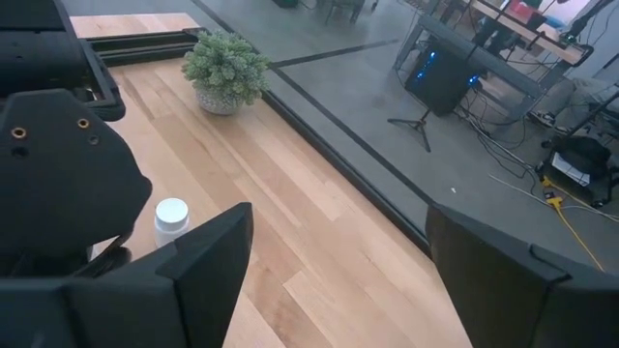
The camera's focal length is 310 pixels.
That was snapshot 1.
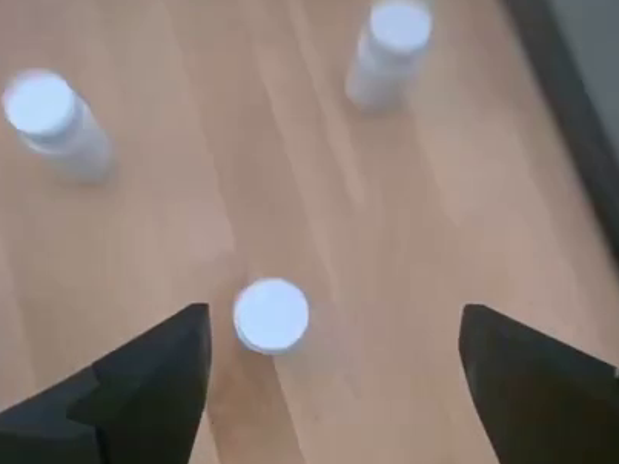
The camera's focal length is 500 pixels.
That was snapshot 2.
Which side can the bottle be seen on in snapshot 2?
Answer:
Left
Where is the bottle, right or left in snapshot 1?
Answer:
Left
